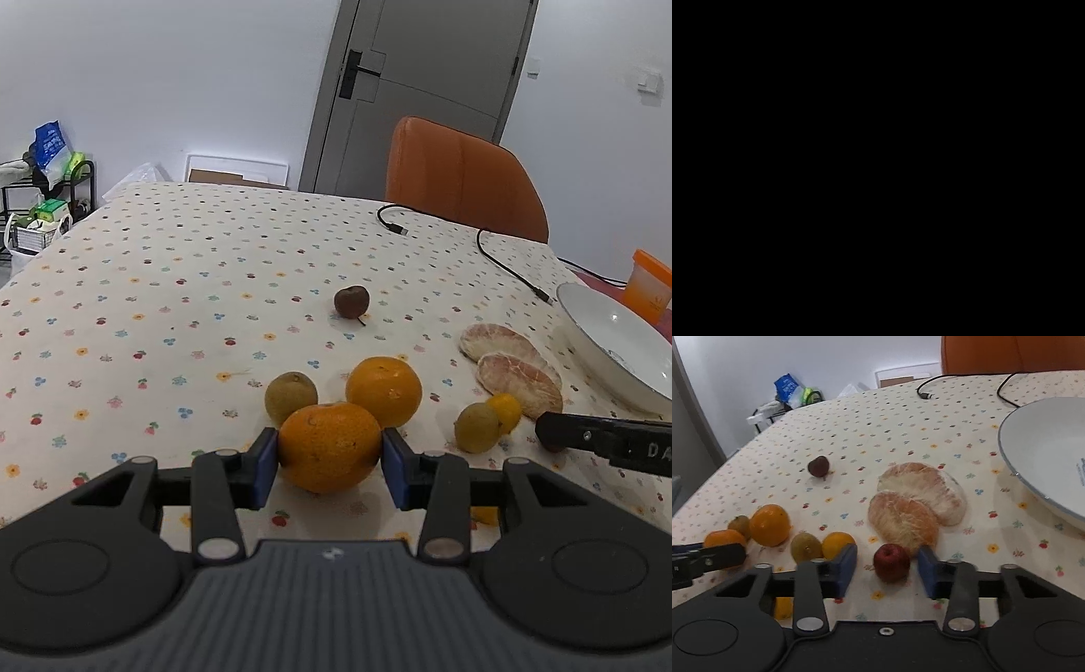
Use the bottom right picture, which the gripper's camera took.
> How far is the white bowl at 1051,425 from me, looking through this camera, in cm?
20.8
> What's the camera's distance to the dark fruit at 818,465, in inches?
11.0
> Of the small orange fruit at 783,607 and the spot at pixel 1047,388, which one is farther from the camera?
spot at pixel 1047,388
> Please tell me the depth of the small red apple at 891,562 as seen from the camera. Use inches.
6.0
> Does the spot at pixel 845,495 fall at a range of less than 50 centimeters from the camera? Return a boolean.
true
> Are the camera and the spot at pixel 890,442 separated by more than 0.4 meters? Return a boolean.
false
